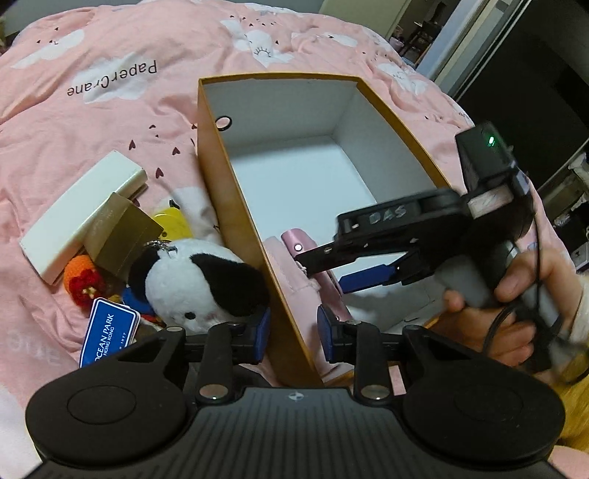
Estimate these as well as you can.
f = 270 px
Which of the black-and-white plush at (198, 283) and the yellow tag at (173, 221) is at the greater distance from the camera? Answer in a sentence. -> The yellow tag, it's more distant.
Any idea how far the white box at (84, 213) is from the yellow tag at (173, 221)? [inches] Round it. Tell me briefly. -> Approximately 4 in.
Please tell me whether the bedspread at (110, 110) or the blue Ocean Park tag at (106, 331) is farther from the camera. Answer in a sentence. -> My answer is the bedspread.
Am I right that the open orange box at (235, 206) is closer to the camera than the point at (225, 28), or not? Reply YES or NO. -> YES.
How much distance lies between the open orange box at (235, 206) and the blue Ocean Park tag at (106, 331), point to point? [inches] Round it. Answer in a sentence. -> I get 5 in.
how far away is the orange knitted toy at (83, 276) from the camera in this shot
[inches] Round it. Tell me briefly. -> Somewhere near 7 in.
Which sits closer to the camera, the point at (373, 23) or the white box at (84, 213), in this frame? Tell me briefly. -> The white box at (84, 213), it seems.
How far apart are the bedspread at (110, 110) and the orange knitted toy at (83, 276) in real space, point to point? [inches] Round it. Tell me briefly. -> Best guess: 12 in.
